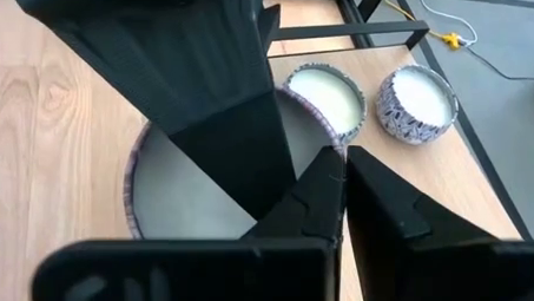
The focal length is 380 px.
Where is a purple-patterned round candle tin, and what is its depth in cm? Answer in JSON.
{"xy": [416, 100], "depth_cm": 29.4}
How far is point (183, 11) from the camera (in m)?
0.098
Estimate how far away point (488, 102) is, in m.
1.930
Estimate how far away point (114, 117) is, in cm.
39.3
